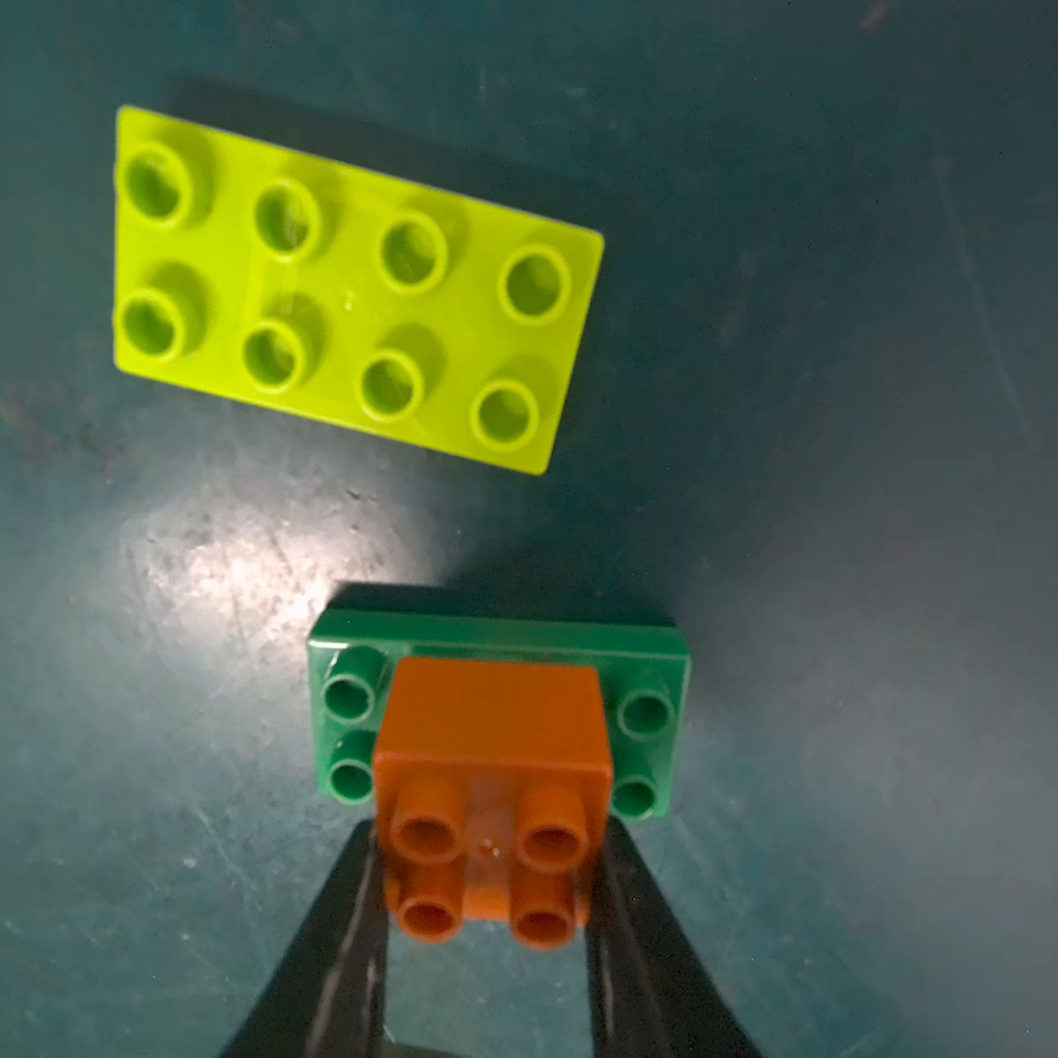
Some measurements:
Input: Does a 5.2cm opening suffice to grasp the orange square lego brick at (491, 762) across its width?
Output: yes
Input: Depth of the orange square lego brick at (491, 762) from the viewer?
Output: 8cm
